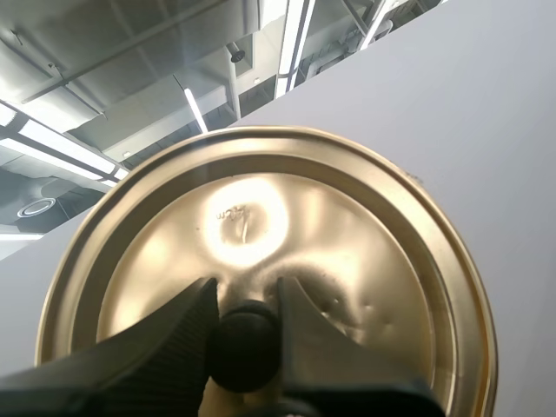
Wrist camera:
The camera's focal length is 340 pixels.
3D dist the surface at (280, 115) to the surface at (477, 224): 0.31 m
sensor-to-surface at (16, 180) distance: 2.10 m
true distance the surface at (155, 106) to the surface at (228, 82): 0.49 m
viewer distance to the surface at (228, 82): 2.20 m
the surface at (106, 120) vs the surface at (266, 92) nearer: the surface at (106, 120)
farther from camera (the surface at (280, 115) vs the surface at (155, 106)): the surface at (155, 106)
